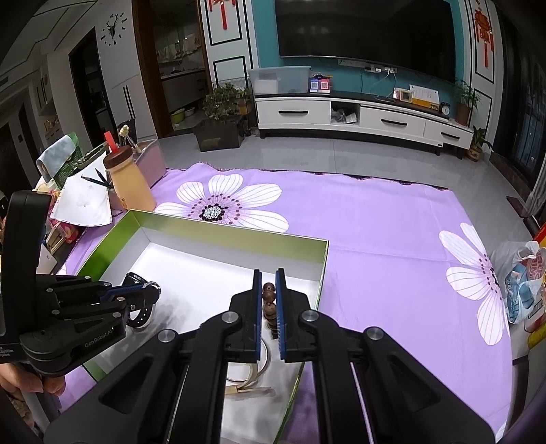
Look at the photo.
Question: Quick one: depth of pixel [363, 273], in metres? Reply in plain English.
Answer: That's 0.236 m.

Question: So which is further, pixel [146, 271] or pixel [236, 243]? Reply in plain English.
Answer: Looks like pixel [146, 271].

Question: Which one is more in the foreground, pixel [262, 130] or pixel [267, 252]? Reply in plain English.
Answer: Closer: pixel [267, 252]

